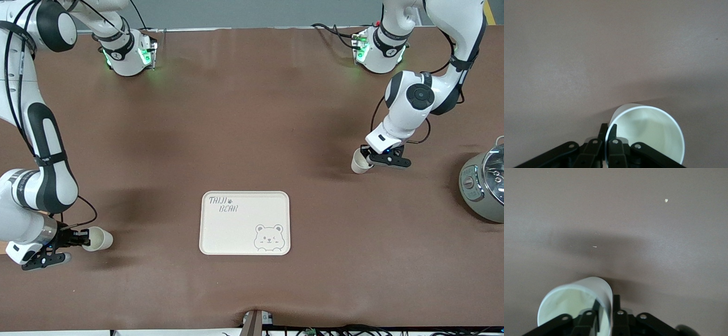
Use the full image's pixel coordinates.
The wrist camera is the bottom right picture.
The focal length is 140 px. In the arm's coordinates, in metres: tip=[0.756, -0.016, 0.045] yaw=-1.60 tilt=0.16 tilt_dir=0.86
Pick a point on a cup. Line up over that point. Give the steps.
Cup: at (571, 302)
Spot straight below the gripper: (611, 293)
Error right in the picture ≈ -0.050 m
Error up in the picture ≈ -0.004 m
Picture right, in the arm's axes = (cos(yaw), sin(yaw)) = (cos(-1.60), sin(-1.60)) = (-0.029, -1.000)
Picture up, in the arm's axes = (-sin(yaw), cos(yaw)) = (1.000, -0.029)
Move = error right · picture right + error up · picture up = -0.050 · (-0.029, -1.000) + (-0.004) · (1.000, -0.029) = (-0.003, 0.050) m
New position = tip + move = (0.756, -0.016) + (-0.003, 0.050) = (0.753, 0.034) m
Distance to move = √((-0.003)² + 0.050²) = 0.050 m
Already lined up (within 0.02 m)? 0.050 ≥ 0.02, so no
